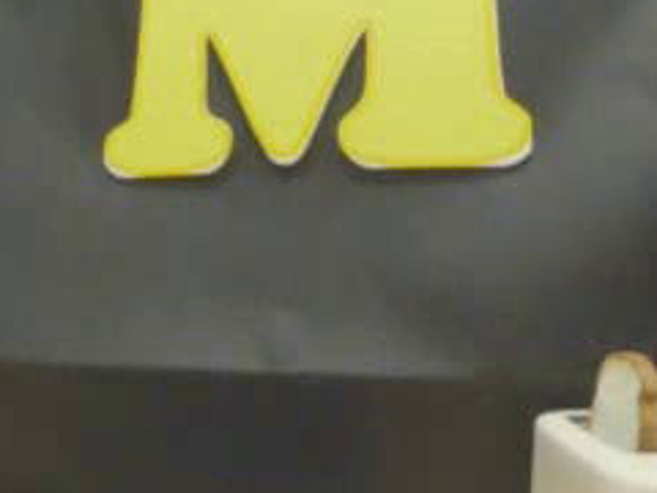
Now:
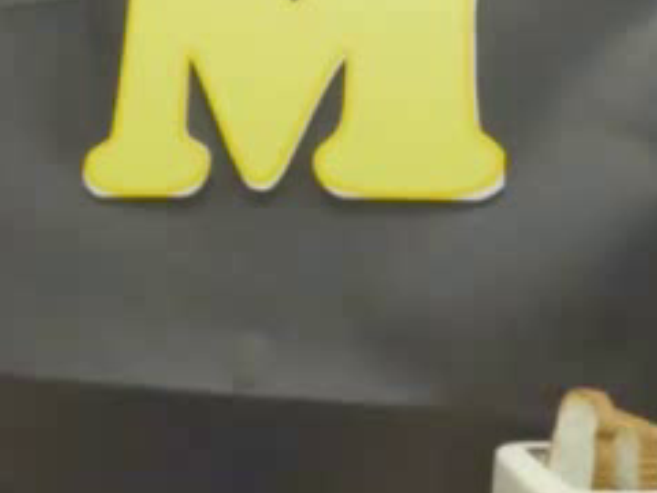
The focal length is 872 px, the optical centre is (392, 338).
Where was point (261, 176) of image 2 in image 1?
[285, 151]
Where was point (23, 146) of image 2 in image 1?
[41, 131]
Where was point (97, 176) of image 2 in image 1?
[117, 158]
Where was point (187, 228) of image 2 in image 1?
[211, 206]
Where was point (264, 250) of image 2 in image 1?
[290, 225]
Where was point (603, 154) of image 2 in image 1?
[631, 116]
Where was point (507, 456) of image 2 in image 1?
[548, 424]
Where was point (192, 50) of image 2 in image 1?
[210, 28]
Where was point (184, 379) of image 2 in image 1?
[214, 359]
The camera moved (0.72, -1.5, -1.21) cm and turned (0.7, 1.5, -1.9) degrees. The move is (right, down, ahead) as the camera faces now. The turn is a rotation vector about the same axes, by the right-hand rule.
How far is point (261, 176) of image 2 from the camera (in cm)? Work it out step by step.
In image 1: (285, 151)
Lens distortion: too large to triangulate
Estimated depth ~ 65.8 cm
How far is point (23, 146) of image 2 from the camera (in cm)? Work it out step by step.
In image 1: (41, 131)
Lens distortion: too large to triangulate
Estimated depth ~ 68.3 cm
